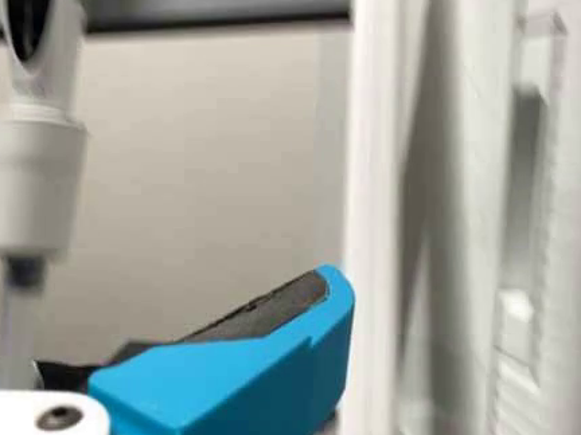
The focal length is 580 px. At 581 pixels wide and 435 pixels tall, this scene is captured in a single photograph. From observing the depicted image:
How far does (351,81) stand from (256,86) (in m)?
0.66

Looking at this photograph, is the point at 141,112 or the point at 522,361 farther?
the point at 141,112

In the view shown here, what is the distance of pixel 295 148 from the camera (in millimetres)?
870

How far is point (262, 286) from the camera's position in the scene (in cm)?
89.9

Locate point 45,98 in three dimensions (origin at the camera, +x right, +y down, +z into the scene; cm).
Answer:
(-9.5, -4.6, 22.1)

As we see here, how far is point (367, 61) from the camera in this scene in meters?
0.22

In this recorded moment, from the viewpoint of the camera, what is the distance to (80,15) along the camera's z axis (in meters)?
0.23

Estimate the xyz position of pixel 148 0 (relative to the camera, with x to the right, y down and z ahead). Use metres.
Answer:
(-0.061, -0.094, 0.248)

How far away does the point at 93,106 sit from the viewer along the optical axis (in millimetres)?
903

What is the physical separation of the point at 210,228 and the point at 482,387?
0.71 m

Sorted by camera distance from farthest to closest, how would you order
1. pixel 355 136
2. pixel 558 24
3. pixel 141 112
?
pixel 141 112, pixel 355 136, pixel 558 24

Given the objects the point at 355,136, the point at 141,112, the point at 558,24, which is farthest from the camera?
the point at 141,112

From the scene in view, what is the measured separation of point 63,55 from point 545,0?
17.0 centimetres

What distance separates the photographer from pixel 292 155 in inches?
34.29

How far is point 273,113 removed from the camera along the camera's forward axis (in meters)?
0.87

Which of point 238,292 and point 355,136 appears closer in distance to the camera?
point 355,136

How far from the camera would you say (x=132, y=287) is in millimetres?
935

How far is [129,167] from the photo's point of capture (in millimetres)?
908

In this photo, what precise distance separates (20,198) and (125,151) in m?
0.71

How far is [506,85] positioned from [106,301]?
85.1cm

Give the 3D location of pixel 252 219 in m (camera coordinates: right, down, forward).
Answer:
(-0.058, 0.003, 0.888)

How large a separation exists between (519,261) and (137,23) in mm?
179

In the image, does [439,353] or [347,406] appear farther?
[439,353]
